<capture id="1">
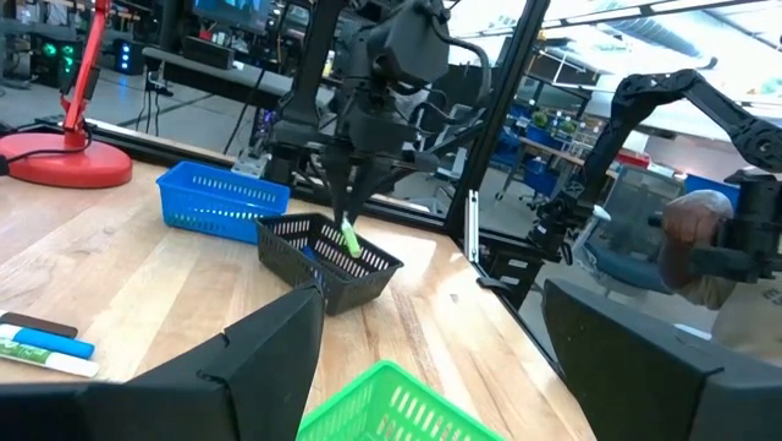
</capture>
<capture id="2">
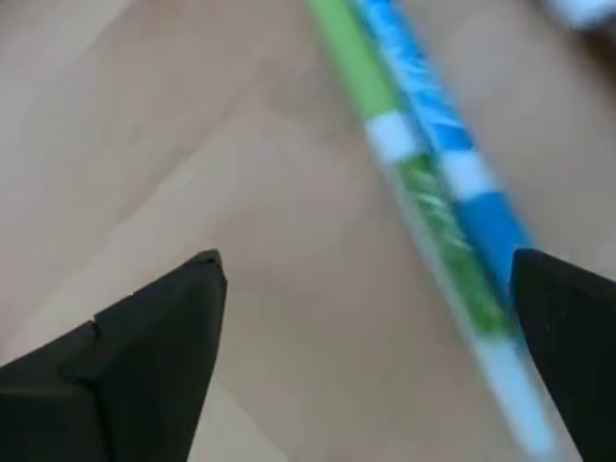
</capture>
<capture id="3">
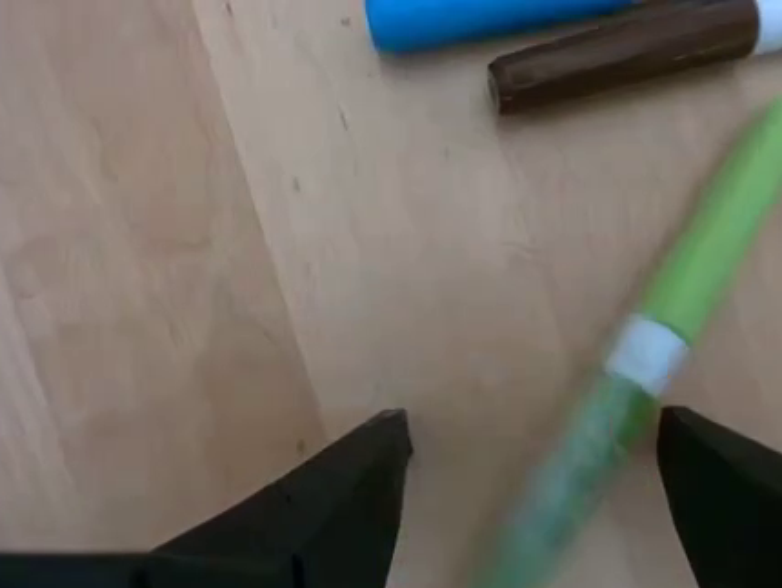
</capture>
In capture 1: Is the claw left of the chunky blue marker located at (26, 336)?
no
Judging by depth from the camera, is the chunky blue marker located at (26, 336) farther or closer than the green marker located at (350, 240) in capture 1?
closer
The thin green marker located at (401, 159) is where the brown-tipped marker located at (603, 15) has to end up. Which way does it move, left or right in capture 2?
left
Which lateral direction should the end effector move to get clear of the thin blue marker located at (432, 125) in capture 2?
left
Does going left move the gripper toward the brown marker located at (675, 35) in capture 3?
no
